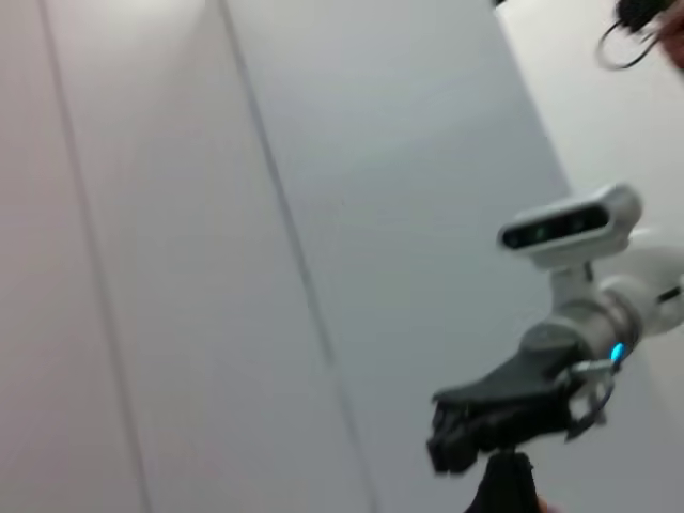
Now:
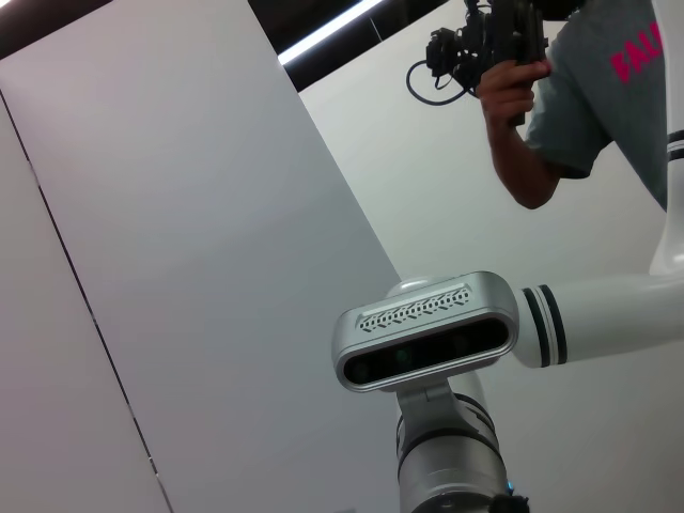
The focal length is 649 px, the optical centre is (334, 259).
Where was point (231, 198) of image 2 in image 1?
[422, 99]
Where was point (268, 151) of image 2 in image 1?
[462, 53]
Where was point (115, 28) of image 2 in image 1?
out of view
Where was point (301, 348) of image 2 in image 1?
[475, 246]
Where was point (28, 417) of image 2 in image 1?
[240, 276]
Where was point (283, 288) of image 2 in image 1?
[463, 188]
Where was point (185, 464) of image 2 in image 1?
[362, 335]
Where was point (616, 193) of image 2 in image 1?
out of view
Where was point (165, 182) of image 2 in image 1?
[363, 82]
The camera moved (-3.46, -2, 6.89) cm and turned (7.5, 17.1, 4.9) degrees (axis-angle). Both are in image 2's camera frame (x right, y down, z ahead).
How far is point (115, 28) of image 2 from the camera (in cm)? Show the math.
Match in image 1: out of view, so can't triangulate
Depth ≈ 99.1 cm
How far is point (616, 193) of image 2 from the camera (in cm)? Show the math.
Match in image 1: out of view, so can't triangulate
Depth ≈ 188.8 cm
